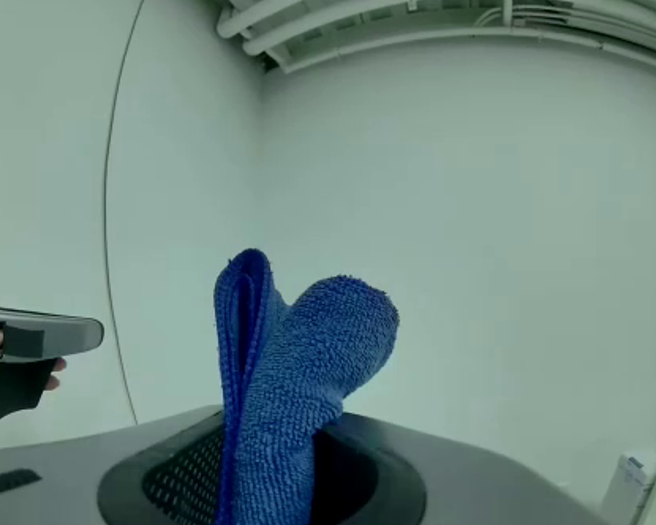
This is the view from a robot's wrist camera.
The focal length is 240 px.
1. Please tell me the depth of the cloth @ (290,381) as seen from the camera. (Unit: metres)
0.075
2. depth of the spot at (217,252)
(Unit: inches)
36.2
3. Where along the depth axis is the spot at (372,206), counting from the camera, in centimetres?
109.4
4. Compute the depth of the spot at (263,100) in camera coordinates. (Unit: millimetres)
1400
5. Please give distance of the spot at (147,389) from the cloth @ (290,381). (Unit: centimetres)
78.4
